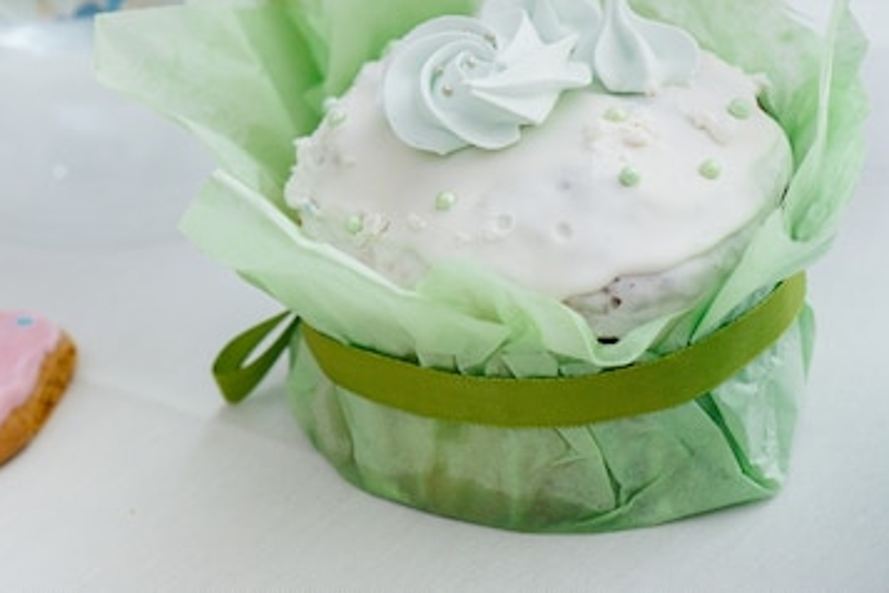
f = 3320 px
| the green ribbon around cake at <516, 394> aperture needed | 10 millimeters. |
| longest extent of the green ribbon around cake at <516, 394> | 122 millimeters. |
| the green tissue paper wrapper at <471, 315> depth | 702 millimeters. |
